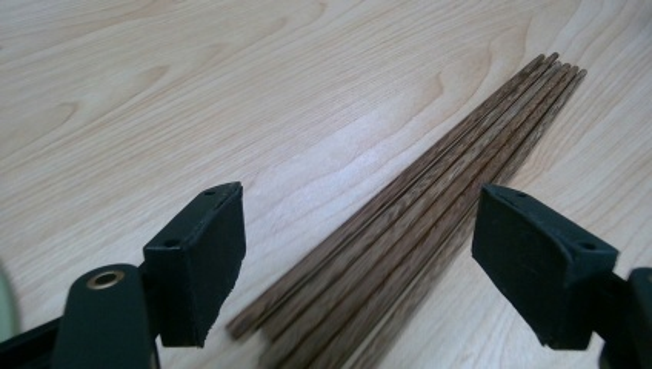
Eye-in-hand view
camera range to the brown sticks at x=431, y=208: 0.156 meters
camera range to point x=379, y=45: 0.217 meters
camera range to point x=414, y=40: 0.223 meters
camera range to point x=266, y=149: 0.169 meters
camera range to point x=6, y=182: 0.148 meters
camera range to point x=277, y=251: 0.144 meters
